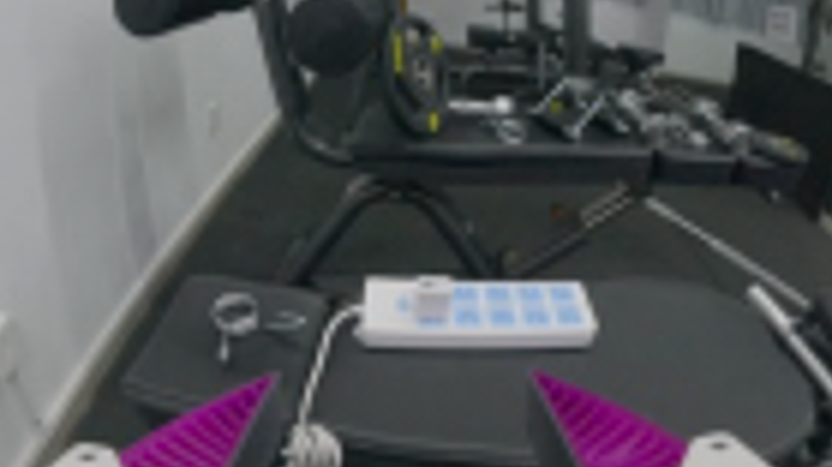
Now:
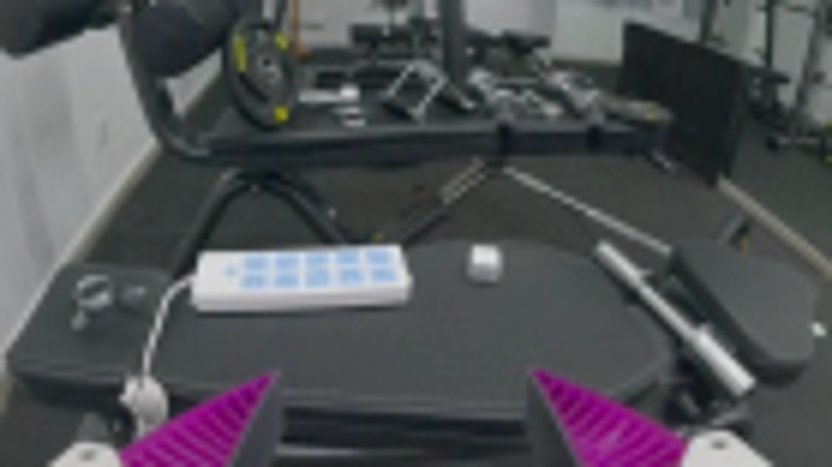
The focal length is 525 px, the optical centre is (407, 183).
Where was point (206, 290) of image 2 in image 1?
[375, 323]
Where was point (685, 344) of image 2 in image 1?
[827, 397]
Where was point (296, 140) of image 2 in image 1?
[446, 152]
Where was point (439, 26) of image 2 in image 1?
[564, 36]
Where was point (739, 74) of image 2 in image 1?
out of view
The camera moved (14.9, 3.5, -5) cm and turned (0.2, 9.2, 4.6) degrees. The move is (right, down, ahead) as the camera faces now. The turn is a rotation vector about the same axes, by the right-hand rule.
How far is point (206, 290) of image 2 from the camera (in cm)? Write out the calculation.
Same point in image 1: (375, 323)
Lens distortion: too large to triangulate
Depth ≈ 65.6 cm
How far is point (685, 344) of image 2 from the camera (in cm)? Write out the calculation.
Same point in image 1: (827, 397)
Lens distortion: too large to triangulate
Depth ≈ 70.6 cm
